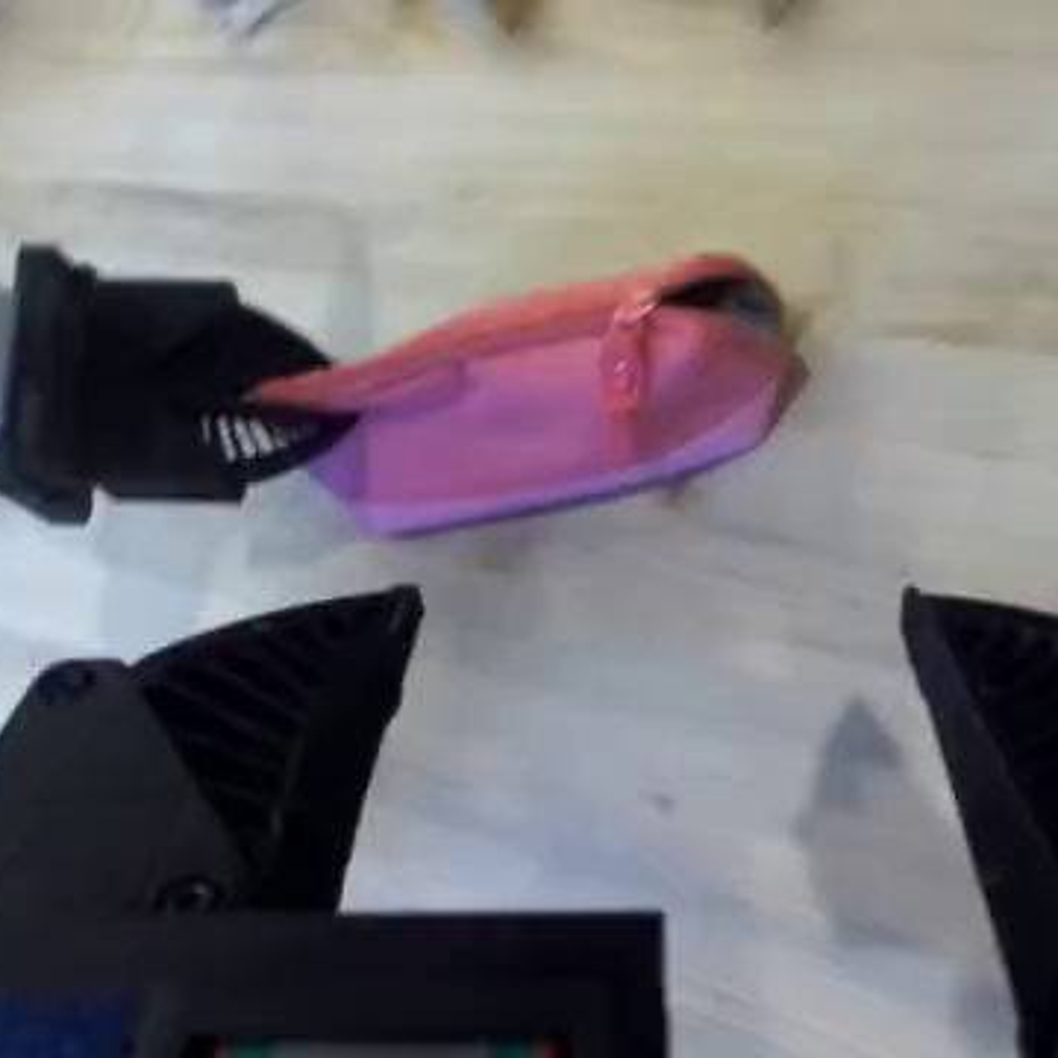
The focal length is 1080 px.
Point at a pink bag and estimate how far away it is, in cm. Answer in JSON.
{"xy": [595, 386], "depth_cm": 41.7}
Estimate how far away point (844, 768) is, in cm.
41.8
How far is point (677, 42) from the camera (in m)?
0.538
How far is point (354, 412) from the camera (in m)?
0.452
